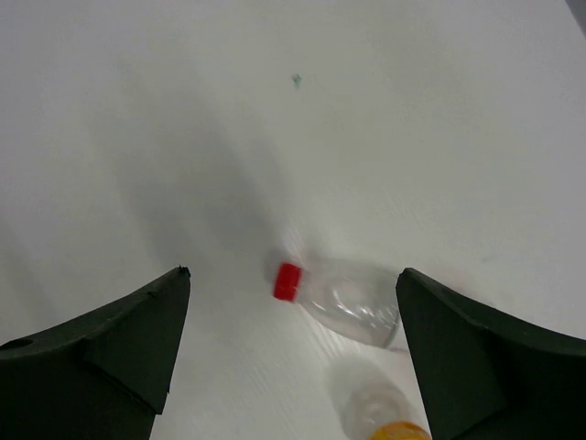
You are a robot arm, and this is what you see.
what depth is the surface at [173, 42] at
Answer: 34.4 cm.
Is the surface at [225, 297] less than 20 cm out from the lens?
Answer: No.
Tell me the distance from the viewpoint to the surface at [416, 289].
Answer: 12.6 cm.
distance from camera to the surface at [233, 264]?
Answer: 33.9 cm.
